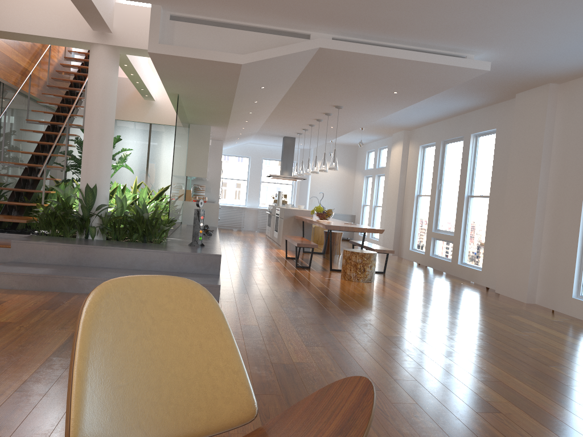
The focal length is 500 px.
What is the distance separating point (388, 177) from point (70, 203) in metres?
7.76

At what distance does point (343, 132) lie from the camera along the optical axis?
10722 millimetres

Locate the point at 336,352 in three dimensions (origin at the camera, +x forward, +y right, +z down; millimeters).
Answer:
(3481, 308, 924)

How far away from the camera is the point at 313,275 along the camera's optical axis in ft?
22.9

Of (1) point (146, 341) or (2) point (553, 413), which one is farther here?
(2) point (553, 413)

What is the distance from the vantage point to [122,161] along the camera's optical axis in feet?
30.2

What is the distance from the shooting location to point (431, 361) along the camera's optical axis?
3.48 m

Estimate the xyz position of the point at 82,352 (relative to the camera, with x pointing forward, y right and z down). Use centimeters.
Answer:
(138, -57, 37)

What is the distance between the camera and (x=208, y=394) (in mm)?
1548

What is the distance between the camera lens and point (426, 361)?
3454mm

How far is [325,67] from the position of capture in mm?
5639

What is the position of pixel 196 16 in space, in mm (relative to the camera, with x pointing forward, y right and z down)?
(4858, -918, -1942)

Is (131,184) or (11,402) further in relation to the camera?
(131,184)

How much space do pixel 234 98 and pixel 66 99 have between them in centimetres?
326

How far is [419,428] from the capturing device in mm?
2390

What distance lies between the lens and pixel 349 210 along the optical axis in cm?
1473

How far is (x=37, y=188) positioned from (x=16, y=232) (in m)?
0.98

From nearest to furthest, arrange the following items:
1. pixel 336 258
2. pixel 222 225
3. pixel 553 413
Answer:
pixel 553 413 → pixel 336 258 → pixel 222 225

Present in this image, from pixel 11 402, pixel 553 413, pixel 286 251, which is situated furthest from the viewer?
pixel 286 251

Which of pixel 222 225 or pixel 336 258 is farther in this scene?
pixel 222 225

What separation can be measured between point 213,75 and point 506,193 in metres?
4.18

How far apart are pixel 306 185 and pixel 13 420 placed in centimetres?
1308

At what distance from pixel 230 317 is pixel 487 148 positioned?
547cm
